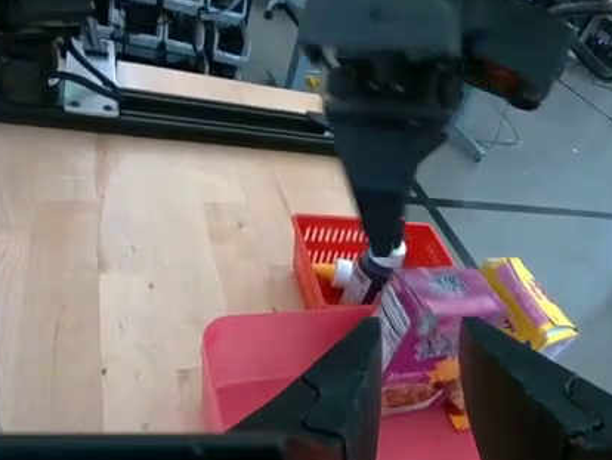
camera to the small bottle at 373,269 distance pls
=> 14.8 inches
What is the lateral distance, with direction, from the gripper tips to the small bottle at 373,269?
=> 0.4 inches to the left
